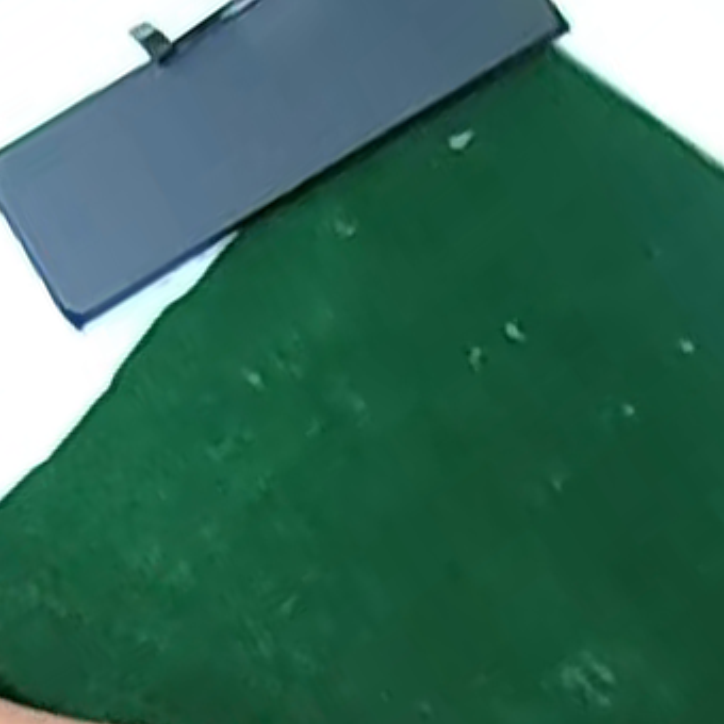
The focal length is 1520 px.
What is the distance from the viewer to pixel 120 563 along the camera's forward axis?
0.244 m

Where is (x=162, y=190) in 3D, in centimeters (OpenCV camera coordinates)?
(-3.4, -2.9, 25.7)

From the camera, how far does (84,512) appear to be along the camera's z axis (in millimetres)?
246

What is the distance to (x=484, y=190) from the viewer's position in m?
0.263

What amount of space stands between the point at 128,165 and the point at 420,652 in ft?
0.311

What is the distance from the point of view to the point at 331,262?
0.849 ft

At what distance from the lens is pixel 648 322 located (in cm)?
25.6

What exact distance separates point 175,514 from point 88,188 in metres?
0.057

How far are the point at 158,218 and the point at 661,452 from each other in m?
0.092

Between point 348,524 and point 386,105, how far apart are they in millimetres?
72

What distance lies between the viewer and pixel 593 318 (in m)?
0.257

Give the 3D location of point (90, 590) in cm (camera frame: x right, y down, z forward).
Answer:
(-4.4, 3.7, 24.4)

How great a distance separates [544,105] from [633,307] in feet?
0.126

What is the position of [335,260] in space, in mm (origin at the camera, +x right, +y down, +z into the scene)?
(-5, -17, 259)

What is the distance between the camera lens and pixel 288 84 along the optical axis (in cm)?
26.0

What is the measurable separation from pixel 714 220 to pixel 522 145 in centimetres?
3.4

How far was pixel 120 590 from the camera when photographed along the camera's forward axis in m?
0.243

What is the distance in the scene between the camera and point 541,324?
25.7 cm
